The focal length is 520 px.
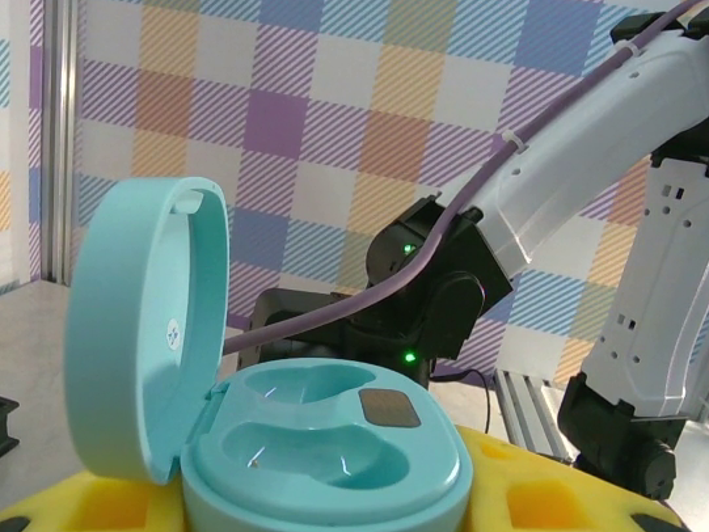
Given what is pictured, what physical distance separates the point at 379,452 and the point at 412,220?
26.8 cm

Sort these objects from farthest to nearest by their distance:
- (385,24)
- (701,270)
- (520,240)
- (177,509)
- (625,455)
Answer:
1. (385,24)
2. (625,455)
3. (701,270)
4. (520,240)
5. (177,509)

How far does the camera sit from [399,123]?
72.8cm

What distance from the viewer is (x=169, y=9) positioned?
723 millimetres

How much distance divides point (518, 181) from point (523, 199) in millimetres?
11

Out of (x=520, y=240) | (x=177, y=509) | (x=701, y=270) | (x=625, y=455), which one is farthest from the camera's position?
(x=625, y=455)

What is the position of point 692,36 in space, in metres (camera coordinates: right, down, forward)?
(0.205, -0.139, 0.323)

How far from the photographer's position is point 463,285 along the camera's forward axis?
11.54 inches

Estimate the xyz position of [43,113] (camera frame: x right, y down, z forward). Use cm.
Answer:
(-47.3, -23.3, 75.1)

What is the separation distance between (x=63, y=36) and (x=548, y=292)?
0.798 m

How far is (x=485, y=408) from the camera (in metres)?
0.674

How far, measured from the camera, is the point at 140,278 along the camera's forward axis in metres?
0.063

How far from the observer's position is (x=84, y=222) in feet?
2.701

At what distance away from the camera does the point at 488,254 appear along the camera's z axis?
30.4 cm

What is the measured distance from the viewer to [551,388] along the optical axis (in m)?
0.770

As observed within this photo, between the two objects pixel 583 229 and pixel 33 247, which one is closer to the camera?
pixel 583 229

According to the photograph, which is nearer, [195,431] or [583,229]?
[195,431]

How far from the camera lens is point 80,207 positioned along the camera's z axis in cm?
81.9

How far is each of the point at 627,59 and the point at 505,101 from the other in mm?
384

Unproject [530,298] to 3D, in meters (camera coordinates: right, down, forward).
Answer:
(0.255, 0.047, 0.766)

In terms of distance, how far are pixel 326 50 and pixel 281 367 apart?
690 millimetres

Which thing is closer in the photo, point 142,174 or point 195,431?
point 195,431

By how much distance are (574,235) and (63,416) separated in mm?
671
